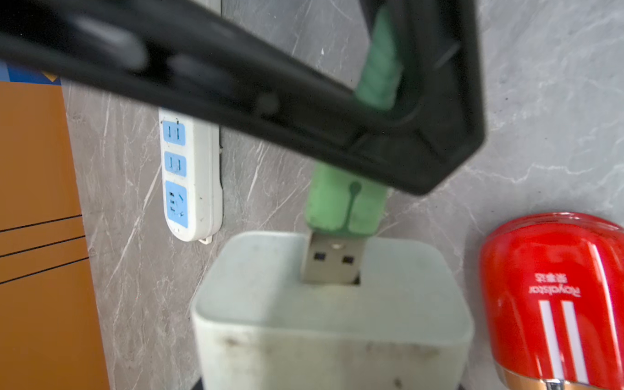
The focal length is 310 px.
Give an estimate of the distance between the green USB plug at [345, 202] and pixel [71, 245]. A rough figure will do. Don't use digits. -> Sixty-four centimetres.
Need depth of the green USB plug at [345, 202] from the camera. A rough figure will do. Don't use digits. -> Six centimetres.
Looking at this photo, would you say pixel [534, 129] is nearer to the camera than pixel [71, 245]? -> Yes.
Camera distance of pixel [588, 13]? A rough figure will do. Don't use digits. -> Eleven centimetres.
